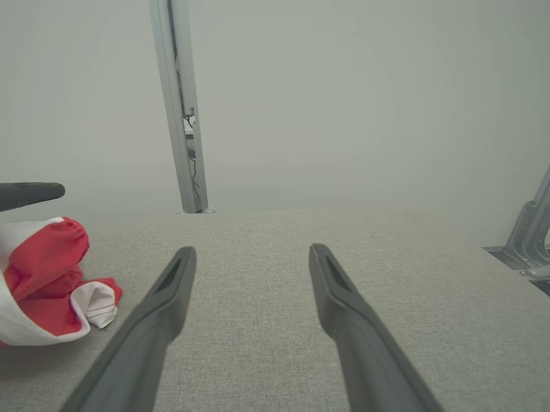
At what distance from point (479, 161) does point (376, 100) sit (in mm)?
337

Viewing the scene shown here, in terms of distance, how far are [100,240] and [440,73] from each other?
769 mm

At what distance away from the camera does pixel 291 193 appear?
76.9cm

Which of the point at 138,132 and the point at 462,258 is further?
the point at 138,132

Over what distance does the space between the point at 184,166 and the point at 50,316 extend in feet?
1.826

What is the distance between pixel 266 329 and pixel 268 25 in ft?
2.004

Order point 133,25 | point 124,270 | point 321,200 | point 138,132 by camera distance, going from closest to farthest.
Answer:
point 124,270, point 133,25, point 138,132, point 321,200

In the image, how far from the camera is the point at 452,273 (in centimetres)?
31.9

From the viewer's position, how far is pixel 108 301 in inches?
8.85

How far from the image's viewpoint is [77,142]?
2.100 ft

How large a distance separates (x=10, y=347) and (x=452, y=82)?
88.8cm

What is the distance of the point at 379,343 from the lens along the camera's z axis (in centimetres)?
6.5

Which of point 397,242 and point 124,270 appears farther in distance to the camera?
point 397,242

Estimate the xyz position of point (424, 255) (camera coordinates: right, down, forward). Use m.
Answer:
(0.179, 0.060, 0.351)

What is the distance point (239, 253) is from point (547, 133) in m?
0.889

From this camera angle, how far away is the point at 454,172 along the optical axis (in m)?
0.791

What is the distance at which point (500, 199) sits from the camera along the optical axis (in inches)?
33.03

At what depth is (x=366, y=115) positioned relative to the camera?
2.322 feet

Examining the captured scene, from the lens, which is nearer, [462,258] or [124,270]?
[124,270]

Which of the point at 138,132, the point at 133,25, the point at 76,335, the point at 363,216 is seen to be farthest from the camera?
the point at 138,132

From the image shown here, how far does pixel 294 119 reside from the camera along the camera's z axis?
0.694 meters

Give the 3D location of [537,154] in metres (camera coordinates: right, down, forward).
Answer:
(0.686, -0.135, 0.792)

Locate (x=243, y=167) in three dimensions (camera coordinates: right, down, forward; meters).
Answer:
(-0.082, -0.096, 0.728)
